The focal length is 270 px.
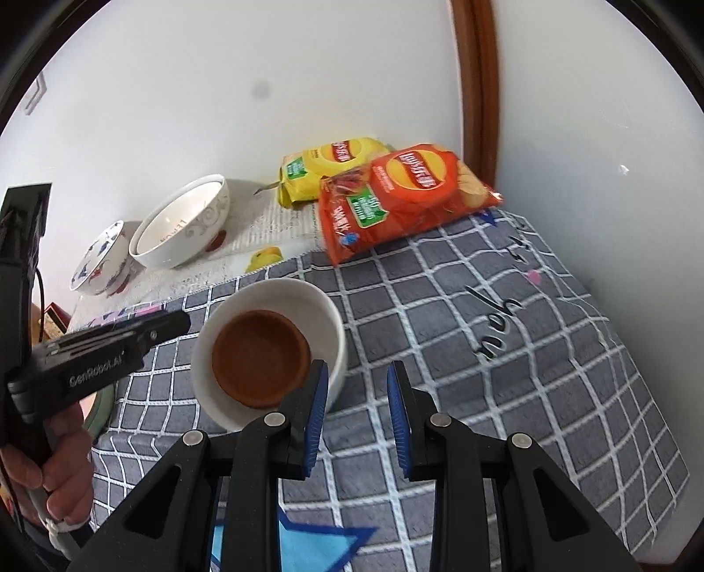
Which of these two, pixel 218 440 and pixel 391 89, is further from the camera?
pixel 391 89

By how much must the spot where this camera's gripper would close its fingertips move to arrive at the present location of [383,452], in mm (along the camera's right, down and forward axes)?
(17, 71, 40)

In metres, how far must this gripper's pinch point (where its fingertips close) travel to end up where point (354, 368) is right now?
0.087

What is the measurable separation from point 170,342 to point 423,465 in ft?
1.047

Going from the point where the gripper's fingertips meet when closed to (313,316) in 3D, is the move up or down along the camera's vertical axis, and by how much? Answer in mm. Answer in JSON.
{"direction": "up", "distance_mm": 24}

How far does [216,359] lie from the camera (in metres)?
0.174

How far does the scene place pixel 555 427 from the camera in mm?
145

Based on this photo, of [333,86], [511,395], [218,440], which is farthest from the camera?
[333,86]

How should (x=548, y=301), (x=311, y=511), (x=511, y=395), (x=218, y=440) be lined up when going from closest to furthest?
(x=218, y=440) < (x=311, y=511) < (x=511, y=395) < (x=548, y=301)

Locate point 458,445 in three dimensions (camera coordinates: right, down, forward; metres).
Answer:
(0.028, 0.041, 0.064)

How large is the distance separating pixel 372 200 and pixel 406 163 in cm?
6.4

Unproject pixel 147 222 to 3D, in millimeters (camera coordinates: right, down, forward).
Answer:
(-378, -139, 365)

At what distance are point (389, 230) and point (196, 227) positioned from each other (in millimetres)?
249

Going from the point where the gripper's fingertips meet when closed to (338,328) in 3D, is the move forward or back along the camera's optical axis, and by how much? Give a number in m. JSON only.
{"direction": "forward", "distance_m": 0.047}

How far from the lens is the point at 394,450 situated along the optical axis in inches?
6.62

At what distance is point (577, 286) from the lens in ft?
0.811

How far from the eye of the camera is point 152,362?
0.255 metres

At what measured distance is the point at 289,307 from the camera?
8.48 inches

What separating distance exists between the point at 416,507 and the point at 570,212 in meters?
0.406

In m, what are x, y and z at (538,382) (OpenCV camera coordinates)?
(0.142, 0.065, 0.171)

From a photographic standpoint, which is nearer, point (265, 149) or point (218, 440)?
point (218, 440)

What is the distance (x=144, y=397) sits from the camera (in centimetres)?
22.7

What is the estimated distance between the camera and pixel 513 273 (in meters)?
0.226

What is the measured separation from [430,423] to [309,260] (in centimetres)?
23.9

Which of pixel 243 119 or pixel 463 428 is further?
pixel 243 119

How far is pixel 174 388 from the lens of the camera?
231mm

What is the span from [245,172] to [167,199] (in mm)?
161
